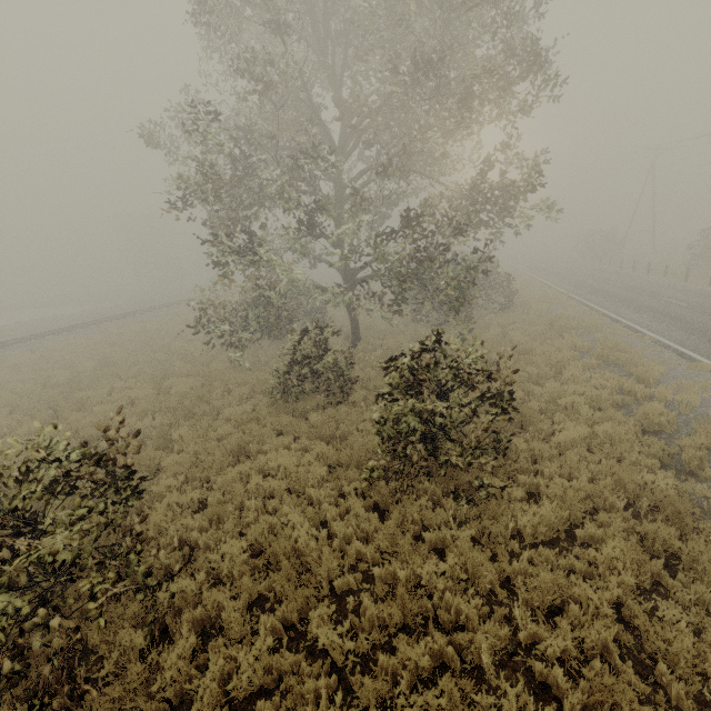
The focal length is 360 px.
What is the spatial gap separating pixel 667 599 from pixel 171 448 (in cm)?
1087

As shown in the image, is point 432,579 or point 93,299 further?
point 93,299

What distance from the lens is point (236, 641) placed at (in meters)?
4.86

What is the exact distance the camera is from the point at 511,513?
636 centimetres

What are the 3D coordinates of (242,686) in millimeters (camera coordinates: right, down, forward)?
(-1317, 3860, 4152)

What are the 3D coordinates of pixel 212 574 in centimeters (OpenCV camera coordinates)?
(-238, 365, 592)

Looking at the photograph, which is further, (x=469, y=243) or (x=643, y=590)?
(x=469, y=243)

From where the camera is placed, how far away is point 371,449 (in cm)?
843

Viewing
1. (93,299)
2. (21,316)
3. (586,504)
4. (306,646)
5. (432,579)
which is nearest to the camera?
(306,646)

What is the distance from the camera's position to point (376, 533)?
6102 millimetres

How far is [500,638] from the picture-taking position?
4.47m

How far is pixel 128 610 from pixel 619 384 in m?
12.4

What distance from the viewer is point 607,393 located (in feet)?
31.8

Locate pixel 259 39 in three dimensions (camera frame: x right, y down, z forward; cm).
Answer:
(-431, -1419, 1596)

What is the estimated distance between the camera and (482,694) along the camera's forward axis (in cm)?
397

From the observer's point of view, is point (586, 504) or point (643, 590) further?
point (586, 504)

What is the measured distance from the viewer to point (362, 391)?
11.5 metres

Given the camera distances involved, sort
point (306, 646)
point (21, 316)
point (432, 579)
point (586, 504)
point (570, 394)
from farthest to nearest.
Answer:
point (21, 316) > point (570, 394) > point (586, 504) > point (432, 579) > point (306, 646)

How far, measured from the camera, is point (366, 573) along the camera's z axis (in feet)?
18.9

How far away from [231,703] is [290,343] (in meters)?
8.97

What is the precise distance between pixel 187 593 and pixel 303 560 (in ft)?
5.76
